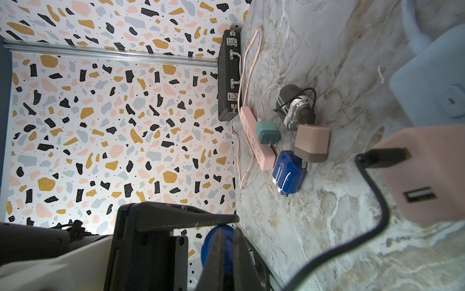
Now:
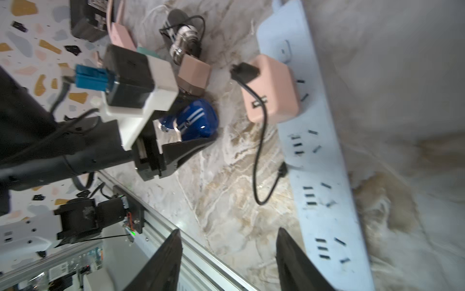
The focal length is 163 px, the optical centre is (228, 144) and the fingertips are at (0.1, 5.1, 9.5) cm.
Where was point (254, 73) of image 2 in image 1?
[400, 157]
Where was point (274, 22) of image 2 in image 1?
[419, 64]
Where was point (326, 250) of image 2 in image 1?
out of view
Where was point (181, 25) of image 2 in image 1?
[292, 99]
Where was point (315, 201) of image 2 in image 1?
out of view
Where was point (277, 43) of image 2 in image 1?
[435, 91]
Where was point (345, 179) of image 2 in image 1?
out of view
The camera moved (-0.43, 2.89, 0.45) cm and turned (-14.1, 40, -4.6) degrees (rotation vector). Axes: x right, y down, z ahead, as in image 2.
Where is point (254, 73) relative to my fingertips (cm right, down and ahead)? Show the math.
In image 1: (400, 157)
Lens distortion: small, but non-square pixels can throw off triangulation
Estimated depth: about 10.8 cm
Right of the camera: about 1.7 cm
Down from the camera: about -4.4 cm
From the fingertips = (right, down, depth) - fingertips = (1.7, -4.4, 10.8) - (0.1, 5.1, 9.5) = (1.6, -9.5, 1.3) cm
Would closing now pinch that exact spot? no
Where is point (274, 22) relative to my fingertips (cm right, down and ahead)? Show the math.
In image 1: (419, 64)
Lens distortion: small, but non-square pixels can throw off triangulation
Estimated depth: about 14.9 cm
Right of the camera: about 4.2 cm
Down from the camera: about -10.4 cm
From the fingertips = (right, down, depth) - fingertips = (4.2, -10.4, 14.9) - (0.1, 5.1, 9.5) = (4.1, -15.5, 5.4) cm
Would closing now pinch that exact spot? no
